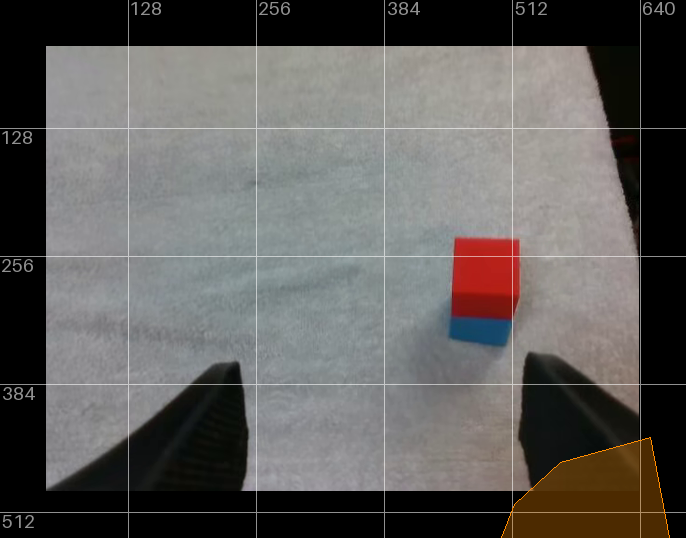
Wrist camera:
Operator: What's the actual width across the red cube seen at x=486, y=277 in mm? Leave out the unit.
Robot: 38
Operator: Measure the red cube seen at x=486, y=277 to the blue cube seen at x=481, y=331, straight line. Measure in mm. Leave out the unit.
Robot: 57
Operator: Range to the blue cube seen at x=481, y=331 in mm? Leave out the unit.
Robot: 382
